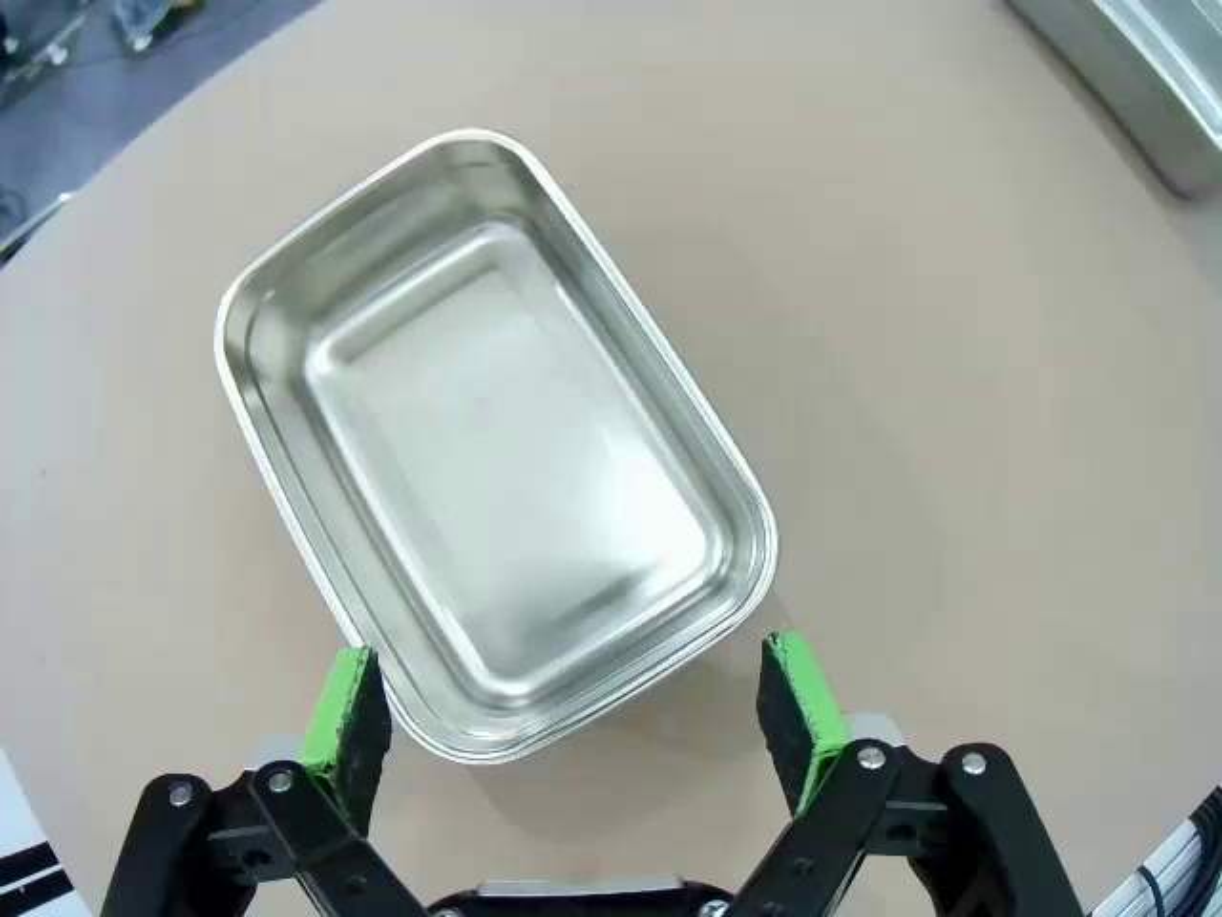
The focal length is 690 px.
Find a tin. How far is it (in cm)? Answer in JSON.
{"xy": [493, 430], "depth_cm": 25.5}
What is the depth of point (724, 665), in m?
0.24
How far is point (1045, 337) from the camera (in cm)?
24.6
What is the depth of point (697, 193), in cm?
26.2
